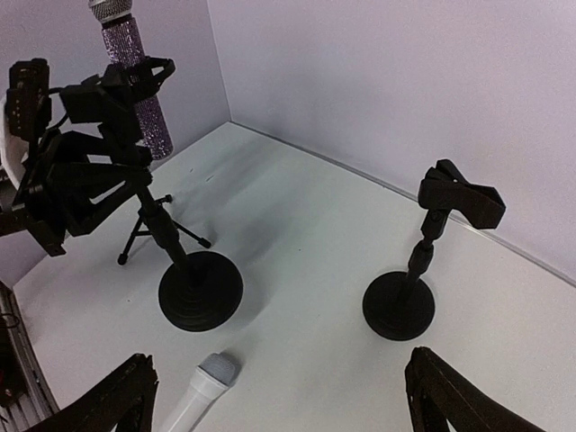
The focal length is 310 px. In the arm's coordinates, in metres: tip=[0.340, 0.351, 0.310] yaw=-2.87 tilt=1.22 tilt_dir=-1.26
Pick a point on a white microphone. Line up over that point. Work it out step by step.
White microphone: at (212, 377)
Spot straight below the gripper: (306, 431)
Offset right in the image ≈ -0.110 m
Offset up in the image ≈ 0.064 m
Image right, in the arm's axes = (cos(yaw), sin(yaw)) = (cos(-2.87), sin(-2.87)) = (-0.963, -0.268)
Image up, in the arm's axes = (-sin(yaw), cos(yaw)) = (0.268, -0.963)
Move = offset right × image right + offset up × image up = -0.110 × (-0.963, -0.268) + 0.064 × (0.268, -0.963) = (0.123, -0.032) m
Goal = tip + move = (0.340, 0.351) + (0.123, -0.032) = (0.463, 0.319) m
Distance to move = √(0.123² + (-0.032)²) = 0.127 m
Lined up to begin with (within 0.02 m)? 0.127 ≥ 0.02, so no
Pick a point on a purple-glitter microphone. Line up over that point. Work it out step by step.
Purple-glitter microphone: at (122, 40)
Spot straight below the gripper: (306, 431)
Offset right in the image ≈ -0.163 m
Offset up in the image ≈ 0.297 m
Image right, in the arm's axes = (cos(yaw), sin(yaw)) = (cos(-2.87), sin(-2.87)) = (-0.963, -0.268)
Image up, in the arm's axes = (-sin(yaw), cos(yaw)) = (0.268, -0.963)
Move = offset right × image right + offset up × image up = -0.163 × (-0.963, -0.268) + 0.297 × (0.268, -0.963) = (0.237, -0.242) m
Goal = tip + move = (0.340, 0.351) + (0.237, -0.242) = (0.577, 0.109) m
Distance to move = √(0.237² + (-0.242)²) = 0.339 m
Lined up to begin with (within 0.02 m)? 0.339 ≥ 0.02, so no
